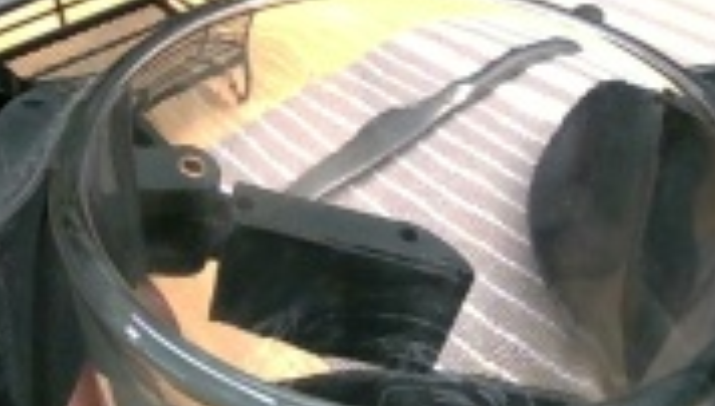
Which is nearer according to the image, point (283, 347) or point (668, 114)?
point (668, 114)

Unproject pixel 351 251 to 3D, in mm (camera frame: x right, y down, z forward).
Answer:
(-1, 6, 116)

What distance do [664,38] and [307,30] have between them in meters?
0.354

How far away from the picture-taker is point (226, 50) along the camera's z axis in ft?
0.334

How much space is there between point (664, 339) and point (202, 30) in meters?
0.059

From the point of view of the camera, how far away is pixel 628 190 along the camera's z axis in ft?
0.322

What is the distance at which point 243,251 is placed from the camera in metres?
0.117

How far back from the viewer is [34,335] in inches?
3.02

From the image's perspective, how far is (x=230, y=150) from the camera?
11.2cm

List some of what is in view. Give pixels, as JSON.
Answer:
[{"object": "glass", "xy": [415, 150]}]

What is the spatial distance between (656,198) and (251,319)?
0.197 ft

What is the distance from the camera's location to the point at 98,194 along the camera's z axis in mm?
80

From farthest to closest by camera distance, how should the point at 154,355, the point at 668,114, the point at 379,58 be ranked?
the point at 379,58, the point at 668,114, the point at 154,355

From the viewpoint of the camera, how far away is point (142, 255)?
9.9cm

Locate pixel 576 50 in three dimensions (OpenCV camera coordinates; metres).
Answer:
(0.025, -0.018, 0.100)

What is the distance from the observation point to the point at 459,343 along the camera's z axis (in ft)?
0.427

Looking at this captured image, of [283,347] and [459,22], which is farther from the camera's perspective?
[283,347]
